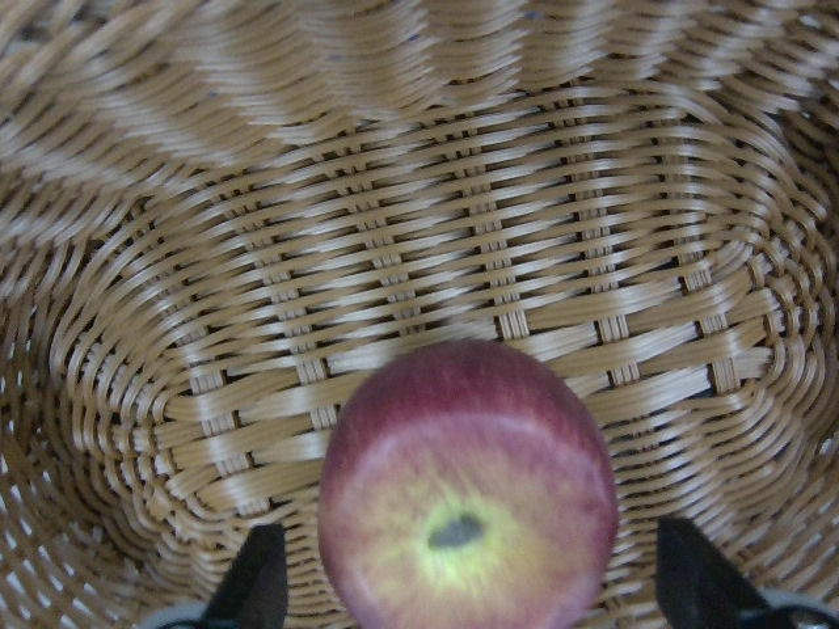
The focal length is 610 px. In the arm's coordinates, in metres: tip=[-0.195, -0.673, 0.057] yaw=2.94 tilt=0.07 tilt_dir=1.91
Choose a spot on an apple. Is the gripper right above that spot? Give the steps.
Apple: at (467, 514)
Where the gripper would land: (467, 533)
Error right in the image ≈ -0.002 m
Error up in the image ≈ 0.020 m
Image right, in the arm's axes = (cos(yaw), sin(yaw)) = (cos(2.94), sin(2.94)) = (-0.980, 0.200)
Image up, in the arm's axes = (-sin(yaw), cos(yaw)) = (-0.200, -0.980)
Move = error right × image right + error up × image up = -0.002 × (-0.980, 0.200) + 0.020 × (-0.200, -0.980) = (-0.002, -0.020) m
Target = tip + move = (-0.195, -0.673) + (-0.002, -0.020) = (-0.197, -0.693) m
Distance to move = √((-0.002)² + (-0.020)²) = 0.02010 m
Lined up (within 0.02 m)? 0.02010 ≥ 0.02, so no
